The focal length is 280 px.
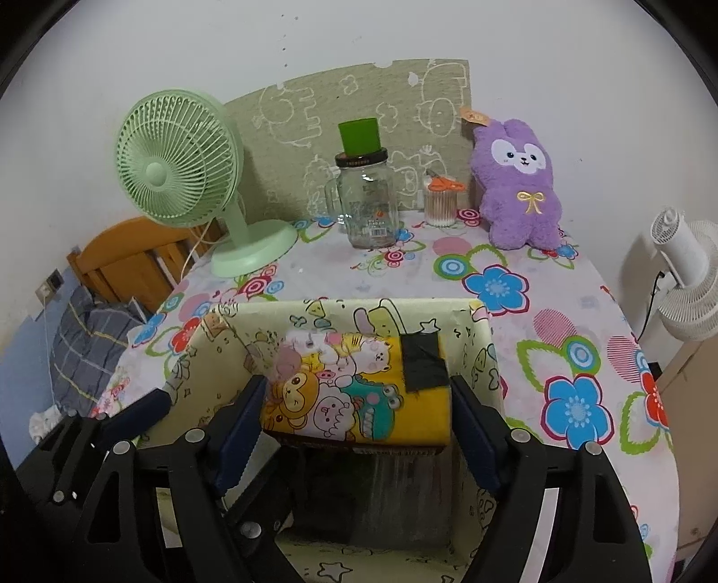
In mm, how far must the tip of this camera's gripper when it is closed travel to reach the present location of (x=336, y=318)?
57

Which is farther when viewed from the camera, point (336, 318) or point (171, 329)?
point (171, 329)

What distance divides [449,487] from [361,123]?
0.390 meters

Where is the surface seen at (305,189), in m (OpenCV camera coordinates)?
(-0.100, -0.231, 0.500)

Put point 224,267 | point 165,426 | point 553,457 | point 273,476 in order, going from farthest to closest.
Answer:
point 224,267
point 165,426
point 273,476
point 553,457

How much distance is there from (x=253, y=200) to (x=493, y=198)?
46.3 cm

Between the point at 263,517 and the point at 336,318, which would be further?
the point at 336,318

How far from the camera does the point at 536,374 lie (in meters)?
0.208

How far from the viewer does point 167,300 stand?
0.422 m

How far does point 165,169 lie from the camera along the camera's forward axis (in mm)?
255

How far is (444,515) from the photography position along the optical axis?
5.54 inches

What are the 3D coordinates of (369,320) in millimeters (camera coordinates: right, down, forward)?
(8, 8, 172)

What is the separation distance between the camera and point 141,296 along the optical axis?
2.525 feet

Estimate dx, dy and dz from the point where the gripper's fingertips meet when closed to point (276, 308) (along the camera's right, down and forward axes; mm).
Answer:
(-55, -36, 52)

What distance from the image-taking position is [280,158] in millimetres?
459

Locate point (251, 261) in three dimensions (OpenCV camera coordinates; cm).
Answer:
(-17.1, -7.4, 42.3)

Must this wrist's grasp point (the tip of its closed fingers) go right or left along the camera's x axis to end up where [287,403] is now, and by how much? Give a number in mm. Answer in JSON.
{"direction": "left", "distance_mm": 28}

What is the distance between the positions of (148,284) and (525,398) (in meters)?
0.999

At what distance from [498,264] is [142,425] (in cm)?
40.0

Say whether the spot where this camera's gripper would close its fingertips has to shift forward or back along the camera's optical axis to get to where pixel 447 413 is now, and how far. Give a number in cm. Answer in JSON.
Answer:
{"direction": "back", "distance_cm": 3.7}

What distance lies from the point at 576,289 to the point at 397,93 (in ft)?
1.311

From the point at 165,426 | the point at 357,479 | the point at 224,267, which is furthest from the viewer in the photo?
the point at 224,267

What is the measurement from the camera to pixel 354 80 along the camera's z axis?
0.344m

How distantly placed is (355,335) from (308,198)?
18.40 inches

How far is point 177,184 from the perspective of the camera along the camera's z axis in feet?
0.901

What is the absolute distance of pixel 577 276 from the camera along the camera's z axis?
0.285m

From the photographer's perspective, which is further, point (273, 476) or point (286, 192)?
point (286, 192)
